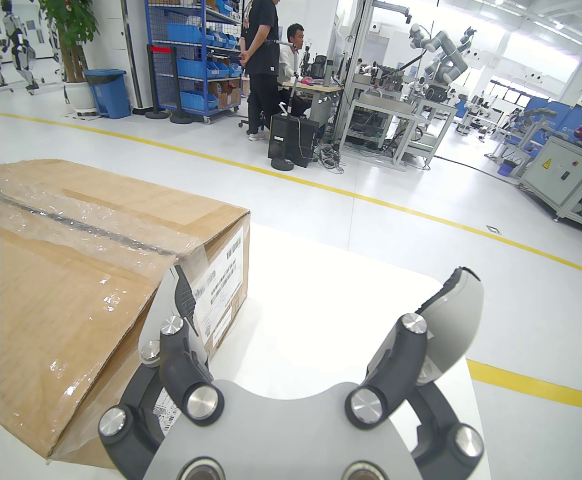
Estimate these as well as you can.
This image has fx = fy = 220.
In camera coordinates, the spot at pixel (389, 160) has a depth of 3.00 m.
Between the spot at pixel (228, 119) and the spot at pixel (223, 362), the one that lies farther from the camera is the spot at pixel (228, 119).
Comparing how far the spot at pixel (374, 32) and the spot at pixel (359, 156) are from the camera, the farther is the spot at pixel (374, 32).
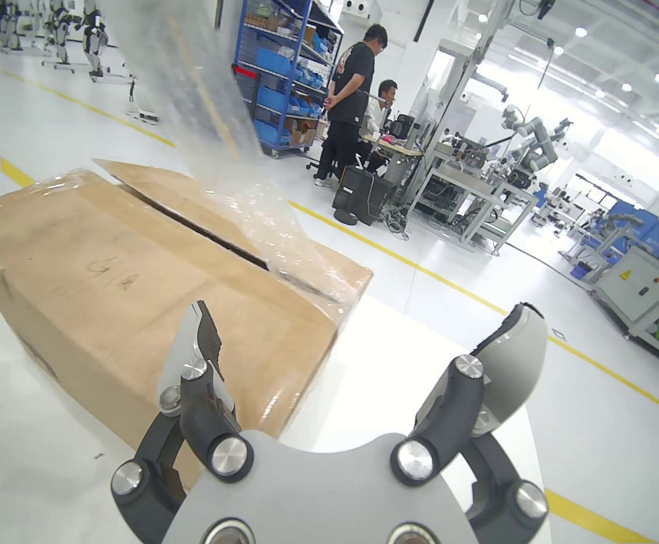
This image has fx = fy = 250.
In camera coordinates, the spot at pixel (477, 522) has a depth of 0.06 m.
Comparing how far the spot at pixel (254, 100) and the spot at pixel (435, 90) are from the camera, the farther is the spot at pixel (435, 90).
